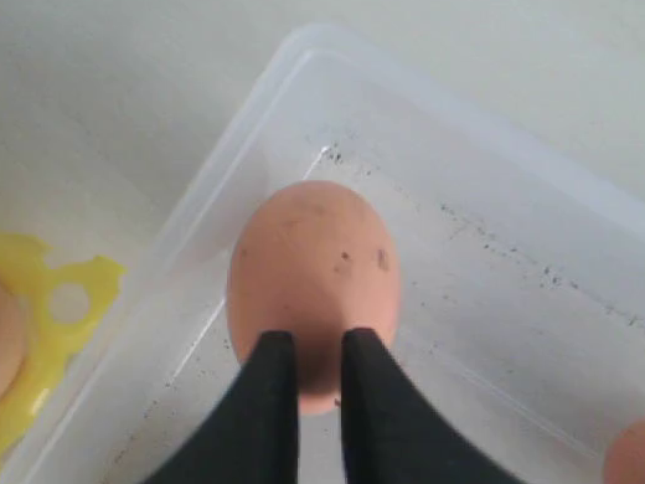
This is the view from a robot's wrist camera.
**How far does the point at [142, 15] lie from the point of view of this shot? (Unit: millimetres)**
193 millimetres.

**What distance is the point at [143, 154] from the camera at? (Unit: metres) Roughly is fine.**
0.19 metres.

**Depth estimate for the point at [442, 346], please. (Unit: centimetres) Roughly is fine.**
18 centimetres.

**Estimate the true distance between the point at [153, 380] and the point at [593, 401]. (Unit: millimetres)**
125 millimetres.

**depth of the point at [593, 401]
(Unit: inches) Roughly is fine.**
7 inches.

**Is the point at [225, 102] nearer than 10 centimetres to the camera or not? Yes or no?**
No.

